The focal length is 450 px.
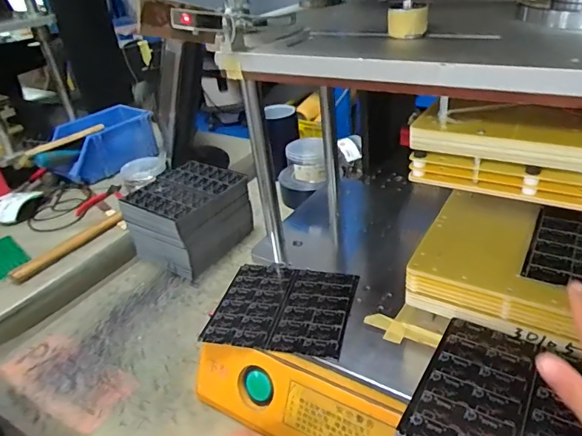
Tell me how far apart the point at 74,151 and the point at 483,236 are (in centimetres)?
82.3

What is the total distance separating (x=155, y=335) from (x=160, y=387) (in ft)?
0.311

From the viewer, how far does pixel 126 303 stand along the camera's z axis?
70.8 cm

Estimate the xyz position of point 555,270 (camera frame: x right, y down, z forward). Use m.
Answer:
(0.256, 0.050, 0.421)

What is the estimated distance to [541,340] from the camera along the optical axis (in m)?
0.411

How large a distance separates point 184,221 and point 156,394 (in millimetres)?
240

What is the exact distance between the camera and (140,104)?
131.5cm

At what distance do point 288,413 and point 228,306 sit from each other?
0.485ft

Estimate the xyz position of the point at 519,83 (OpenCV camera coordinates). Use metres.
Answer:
(0.162, -0.095, 0.310)

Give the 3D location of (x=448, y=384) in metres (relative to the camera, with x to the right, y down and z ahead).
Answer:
(0.136, 0.144, 0.382)

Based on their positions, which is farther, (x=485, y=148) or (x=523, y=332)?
(x=523, y=332)

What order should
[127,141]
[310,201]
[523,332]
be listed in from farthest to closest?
[127,141]
[310,201]
[523,332]

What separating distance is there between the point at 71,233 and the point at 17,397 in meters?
0.347

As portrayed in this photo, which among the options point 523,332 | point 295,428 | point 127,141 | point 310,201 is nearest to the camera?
point 523,332

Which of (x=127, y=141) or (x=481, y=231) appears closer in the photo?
(x=481, y=231)

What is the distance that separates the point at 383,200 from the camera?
774mm

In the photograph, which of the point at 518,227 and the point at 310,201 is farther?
the point at 310,201

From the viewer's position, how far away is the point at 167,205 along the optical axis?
702 mm

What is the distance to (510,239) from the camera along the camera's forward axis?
0.472 metres

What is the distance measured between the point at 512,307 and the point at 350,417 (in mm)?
190

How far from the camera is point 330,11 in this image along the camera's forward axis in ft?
2.033

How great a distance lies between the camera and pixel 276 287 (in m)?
0.582

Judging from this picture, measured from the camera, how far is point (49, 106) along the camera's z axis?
122.2 cm
